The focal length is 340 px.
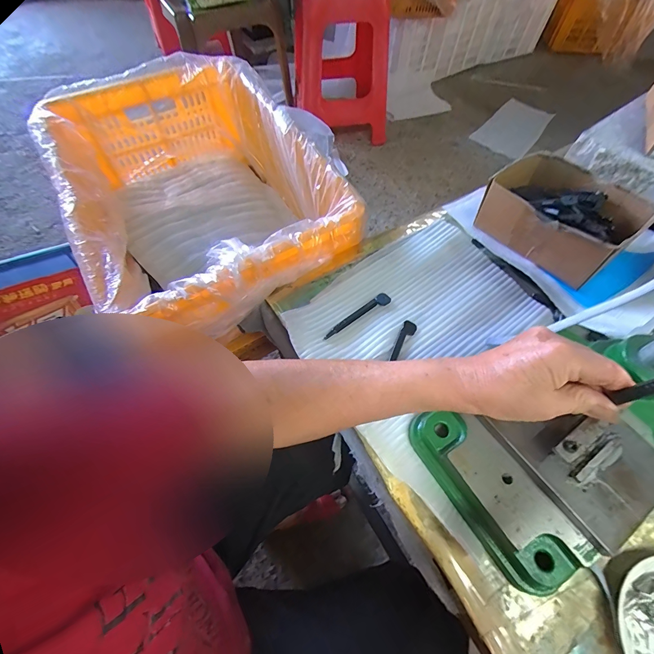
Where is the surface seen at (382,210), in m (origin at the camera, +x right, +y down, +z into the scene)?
(0.204, -0.430, 1.257)

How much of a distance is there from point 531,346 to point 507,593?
0.678 feet

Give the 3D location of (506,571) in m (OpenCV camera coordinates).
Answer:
(0.145, 0.197, 0.275)

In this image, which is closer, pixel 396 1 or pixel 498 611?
pixel 498 611

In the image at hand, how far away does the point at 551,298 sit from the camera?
405 millimetres

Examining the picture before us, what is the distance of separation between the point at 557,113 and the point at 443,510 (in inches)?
69.09

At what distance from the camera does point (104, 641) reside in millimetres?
174

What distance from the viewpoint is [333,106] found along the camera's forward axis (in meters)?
1.224

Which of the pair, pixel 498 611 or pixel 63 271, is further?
pixel 63 271

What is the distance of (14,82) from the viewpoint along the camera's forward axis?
1.158 m

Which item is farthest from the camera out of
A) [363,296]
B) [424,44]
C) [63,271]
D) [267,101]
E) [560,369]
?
[424,44]

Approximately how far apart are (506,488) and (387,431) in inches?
4.25

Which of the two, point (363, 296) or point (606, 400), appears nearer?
point (606, 400)

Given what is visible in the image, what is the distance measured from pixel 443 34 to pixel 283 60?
64.3 cm

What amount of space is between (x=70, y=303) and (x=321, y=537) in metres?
0.691

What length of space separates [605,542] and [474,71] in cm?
190.0

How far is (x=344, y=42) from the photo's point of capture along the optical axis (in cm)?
124.3

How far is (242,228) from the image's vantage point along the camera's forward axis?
0.595m

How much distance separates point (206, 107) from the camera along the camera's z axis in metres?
0.652

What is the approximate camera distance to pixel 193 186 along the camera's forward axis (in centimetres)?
66.3

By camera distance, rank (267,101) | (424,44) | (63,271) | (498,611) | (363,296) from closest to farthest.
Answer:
1. (498,611)
2. (363,296)
3. (267,101)
4. (63,271)
5. (424,44)

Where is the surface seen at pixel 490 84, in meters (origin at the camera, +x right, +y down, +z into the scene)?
(0.711, -1.056, 1.491)

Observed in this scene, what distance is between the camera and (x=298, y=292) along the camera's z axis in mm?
424
